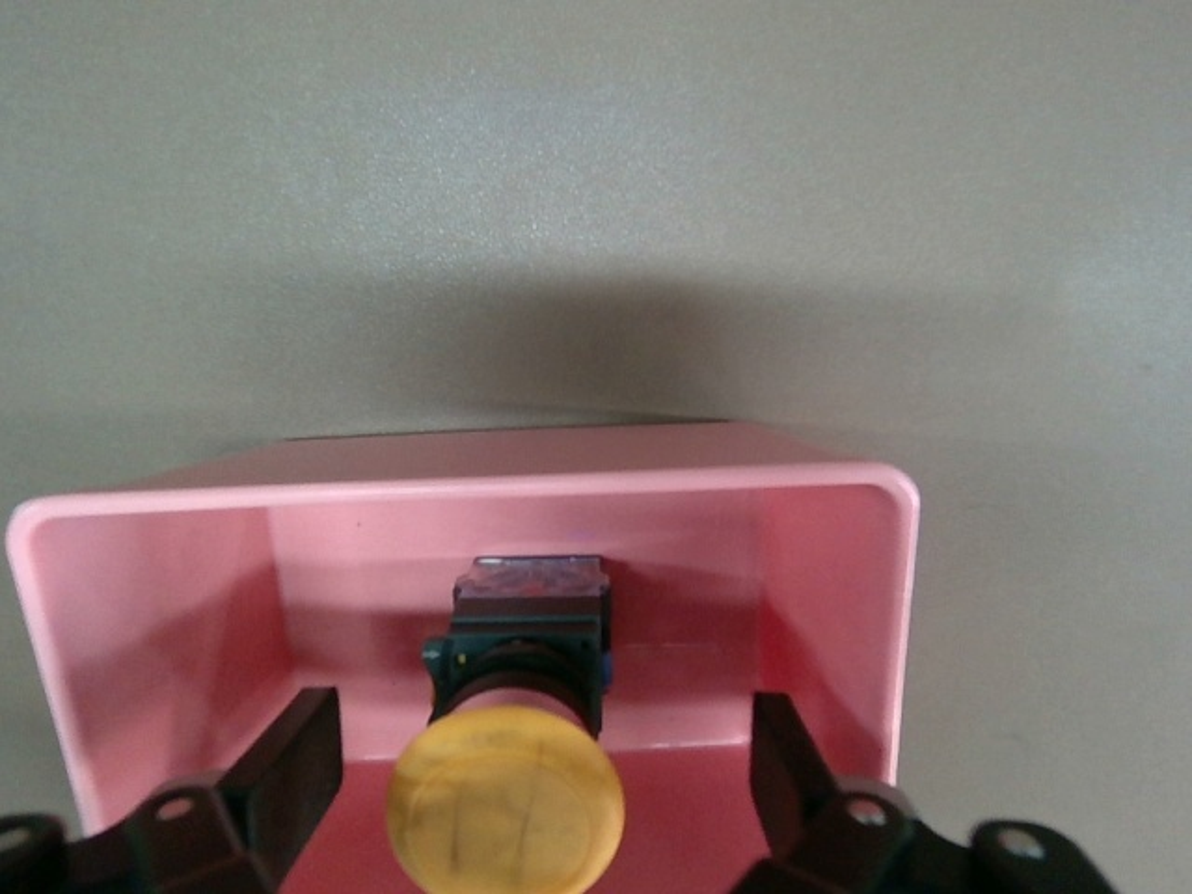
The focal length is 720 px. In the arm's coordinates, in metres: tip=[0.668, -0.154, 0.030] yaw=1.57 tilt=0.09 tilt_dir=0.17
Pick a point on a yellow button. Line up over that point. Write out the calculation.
Yellow button: at (507, 801)
Going straight down, the gripper lands at: (553, 712)
Error right in the picture ≈ -0.004 m
Error up in the picture ≈ 0.016 m, after correcting for the viewing angle (in raw pixels, the point is below the landing spot)
Picture right, in the arm's axes = (cos(yaw), sin(yaw)) = (cos(1.57), sin(1.57)) = (0.001, 1.000)
Picture up, in the arm's axes = (-sin(yaw), cos(yaw)) = (-1.000, 0.001)
Move = error right * picture right + error up * picture up = -0.004 * (0.001, 1.000) + 0.016 * (-1.000, 0.001) = (-0.016, -0.004) m
New position = tip + move = (0.668, -0.154) + (-0.016, -0.004) = (0.652, -0.158) m
Distance to move = sqrt((-0.016)^2 + (-0.004)^2) = 0.016 m
Already lined up (within 0.02 m)? 0.016 < 0.02, so yes
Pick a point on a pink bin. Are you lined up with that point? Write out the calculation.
Pink bin: at (839, 559)
Going straight down, the gripper lands at: (553, 712)
Error right in the picture ≈ 0.058 m
Error up in the picture ≈ 0.041 m
Picture right, in the arm's axes = (cos(yaw), sin(yaw)) = (cos(1.57), sin(1.57)) = (0.001, 1.000)
Picture up, in the arm's axes = (-sin(yaw), cos(yaw)) = (-1.000, 0.001)
Move = error right * picture right + error up * picture up = 0.058 * (0.001, 1.000) + 0.041 * (-1.000, 0.001) = (-0.041, 0.058) m
New position = tip + move = (0.668, -0.154) + (-0.041, 0.058) = (0.627, -0.096) m
Distance to move = sqrt((-0.041)^2 + 0.058^2) = 0.071 m
Lined up (within 0.02 m)? 0.071 >= 0.02, so no
